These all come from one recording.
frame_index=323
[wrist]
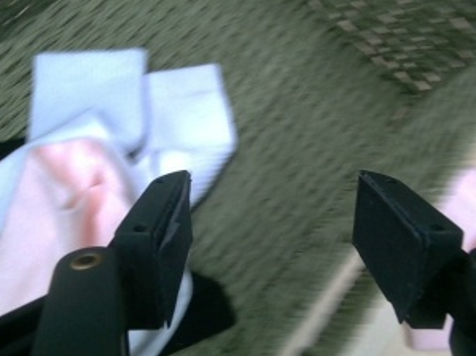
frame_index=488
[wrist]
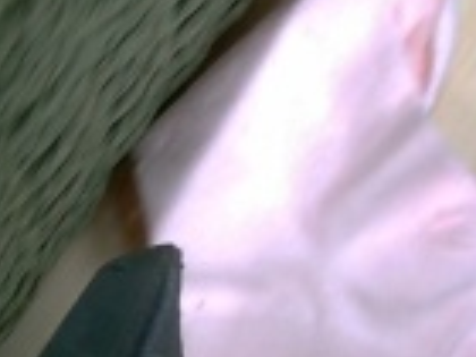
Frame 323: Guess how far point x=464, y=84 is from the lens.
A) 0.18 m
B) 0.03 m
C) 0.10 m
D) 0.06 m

A)

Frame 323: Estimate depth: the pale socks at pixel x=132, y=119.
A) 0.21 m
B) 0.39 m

A)

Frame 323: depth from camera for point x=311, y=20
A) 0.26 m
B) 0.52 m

A)

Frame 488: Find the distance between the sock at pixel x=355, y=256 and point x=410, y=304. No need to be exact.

0.02 m

